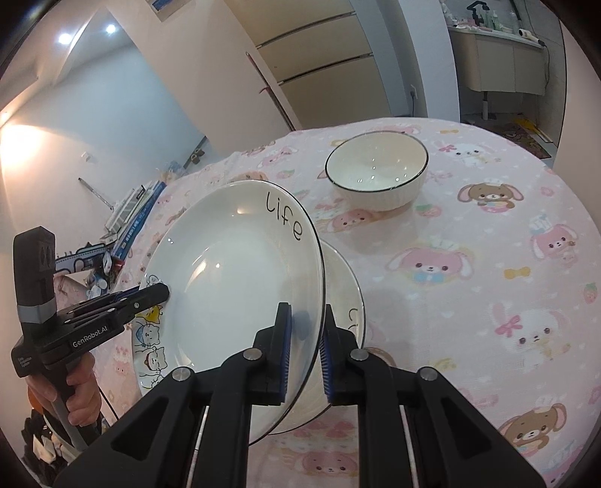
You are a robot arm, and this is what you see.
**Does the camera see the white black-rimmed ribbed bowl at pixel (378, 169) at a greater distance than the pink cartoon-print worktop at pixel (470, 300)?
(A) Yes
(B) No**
(A) Yes

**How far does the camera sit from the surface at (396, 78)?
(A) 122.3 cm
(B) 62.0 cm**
(A) 122.3 cm

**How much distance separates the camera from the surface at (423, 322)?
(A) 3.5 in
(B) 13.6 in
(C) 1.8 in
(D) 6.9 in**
(D) 6.9 in

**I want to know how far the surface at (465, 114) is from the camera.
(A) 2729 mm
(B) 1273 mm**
(B) 1273 mm

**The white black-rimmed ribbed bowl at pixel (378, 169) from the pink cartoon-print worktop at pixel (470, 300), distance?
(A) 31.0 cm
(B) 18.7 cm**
(B) 18.7 cm

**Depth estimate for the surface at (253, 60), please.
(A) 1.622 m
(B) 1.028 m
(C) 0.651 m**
(B) 1.028 m

